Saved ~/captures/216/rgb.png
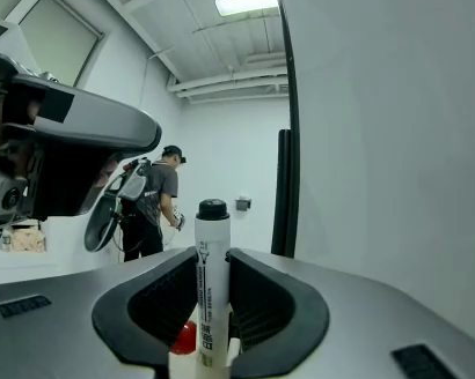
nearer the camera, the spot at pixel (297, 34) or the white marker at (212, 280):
the white marker at (212, 280)
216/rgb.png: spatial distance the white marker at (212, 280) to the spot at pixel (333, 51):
22.4 centimetres
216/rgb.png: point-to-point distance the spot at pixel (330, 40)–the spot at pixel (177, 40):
235.3 centimetres
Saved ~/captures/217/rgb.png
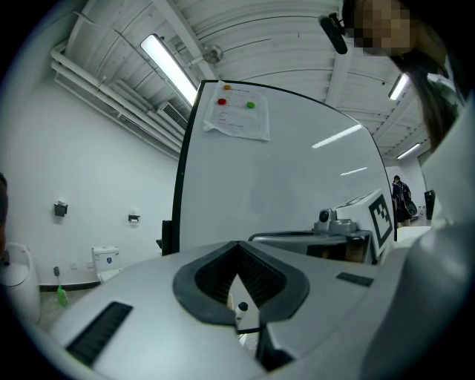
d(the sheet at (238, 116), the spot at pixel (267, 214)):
31.5 centimetres
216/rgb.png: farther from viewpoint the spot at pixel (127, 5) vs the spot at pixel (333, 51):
the spot at pixel (127, 5)
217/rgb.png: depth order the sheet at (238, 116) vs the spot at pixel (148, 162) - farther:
the spot at pixel (148, 162)
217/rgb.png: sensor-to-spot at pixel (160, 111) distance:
135.8 centimetres
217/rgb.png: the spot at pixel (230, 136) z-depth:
30.4 centimetres
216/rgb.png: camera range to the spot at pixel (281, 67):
172.7 centimetres
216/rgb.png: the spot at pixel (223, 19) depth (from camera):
135.5 centimetres
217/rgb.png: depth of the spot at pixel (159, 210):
203.0 centimetres
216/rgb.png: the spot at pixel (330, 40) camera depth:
13.5 centimetres
